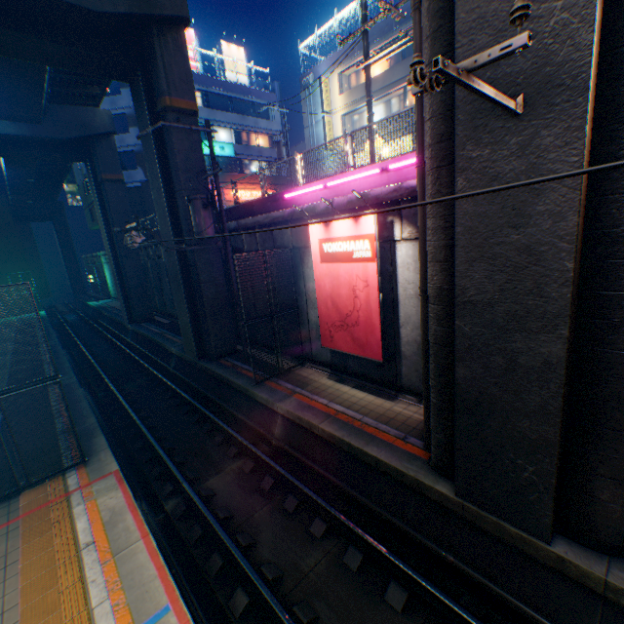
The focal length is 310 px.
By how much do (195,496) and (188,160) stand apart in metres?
12.5

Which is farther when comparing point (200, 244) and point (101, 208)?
point (101, 208)

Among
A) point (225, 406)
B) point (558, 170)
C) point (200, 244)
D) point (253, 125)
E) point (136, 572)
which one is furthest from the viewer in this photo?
point (253, 125)

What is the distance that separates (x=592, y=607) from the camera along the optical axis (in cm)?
467

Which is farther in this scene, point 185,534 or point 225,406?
point 225,406

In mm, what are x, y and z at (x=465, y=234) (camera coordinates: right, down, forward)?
(2388, -1205, 4852)

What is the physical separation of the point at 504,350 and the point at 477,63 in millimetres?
3780

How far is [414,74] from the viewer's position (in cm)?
280

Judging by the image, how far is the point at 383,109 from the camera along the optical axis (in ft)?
76.8

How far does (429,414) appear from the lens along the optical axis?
7.20m

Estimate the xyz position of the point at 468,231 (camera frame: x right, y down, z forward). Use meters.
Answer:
(2.41, -1.24, 4.81)

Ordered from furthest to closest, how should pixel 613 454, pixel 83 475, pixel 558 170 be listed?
pixel 83 475 → pixel 613 454 → pixel 558 170

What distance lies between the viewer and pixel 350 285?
9562 mm

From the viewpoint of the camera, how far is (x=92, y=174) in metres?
22.7

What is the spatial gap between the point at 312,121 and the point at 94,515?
29.4 metres

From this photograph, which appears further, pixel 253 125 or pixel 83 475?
pixel 253 125

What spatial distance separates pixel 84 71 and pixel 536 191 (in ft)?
53.8

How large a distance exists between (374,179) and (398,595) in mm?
9668

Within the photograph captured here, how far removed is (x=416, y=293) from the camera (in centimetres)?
873

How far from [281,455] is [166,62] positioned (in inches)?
600

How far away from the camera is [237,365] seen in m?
14.0

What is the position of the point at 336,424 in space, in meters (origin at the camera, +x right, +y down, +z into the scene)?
(0.70, 3.18, 8.82)

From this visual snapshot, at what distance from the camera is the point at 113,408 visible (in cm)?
1373
